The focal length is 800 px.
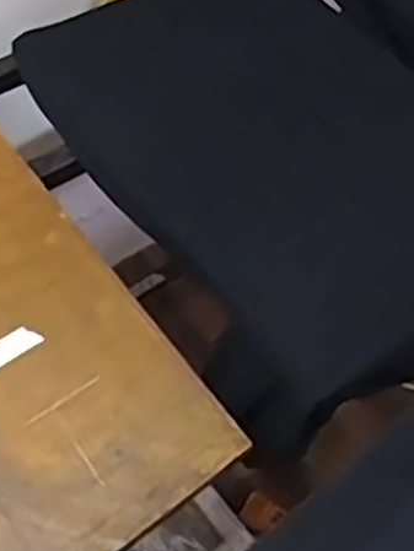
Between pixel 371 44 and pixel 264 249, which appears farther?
pixel 371 44

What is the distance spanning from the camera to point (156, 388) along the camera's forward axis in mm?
777

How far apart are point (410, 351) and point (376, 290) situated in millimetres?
78

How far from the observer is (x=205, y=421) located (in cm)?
76.5

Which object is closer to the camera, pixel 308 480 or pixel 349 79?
pixel 349 79

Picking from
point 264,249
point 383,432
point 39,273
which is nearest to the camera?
point 39,273

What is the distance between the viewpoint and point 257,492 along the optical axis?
149.6 centimetres

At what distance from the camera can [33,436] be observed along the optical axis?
75.5 centimetres

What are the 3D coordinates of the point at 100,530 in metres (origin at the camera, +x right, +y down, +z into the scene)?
(-0.088, 0.211, 0.711)

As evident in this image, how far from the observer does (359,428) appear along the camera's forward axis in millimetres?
1524

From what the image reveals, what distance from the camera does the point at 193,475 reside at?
743 millimetres

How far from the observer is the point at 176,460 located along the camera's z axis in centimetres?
74.8

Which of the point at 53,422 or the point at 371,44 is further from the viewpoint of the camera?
the point at 371,44

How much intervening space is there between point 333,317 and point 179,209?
21.9 centimetres

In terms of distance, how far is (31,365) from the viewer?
31.14 inches

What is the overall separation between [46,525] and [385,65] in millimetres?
721

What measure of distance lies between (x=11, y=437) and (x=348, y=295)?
1.275ft

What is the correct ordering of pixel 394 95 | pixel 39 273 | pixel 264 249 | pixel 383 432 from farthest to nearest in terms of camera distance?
pixel 383 432, pixel 394 95, pixel 264 249, pixel 39 273

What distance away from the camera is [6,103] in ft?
3.38

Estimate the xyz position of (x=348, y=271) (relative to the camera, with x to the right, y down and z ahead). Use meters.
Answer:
(0.161, -0.004, 0.908)

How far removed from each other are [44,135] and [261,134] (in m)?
0.29

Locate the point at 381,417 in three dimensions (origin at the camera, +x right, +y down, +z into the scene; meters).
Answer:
(0.322, 0.260, 1.494)

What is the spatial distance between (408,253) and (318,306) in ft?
0.40
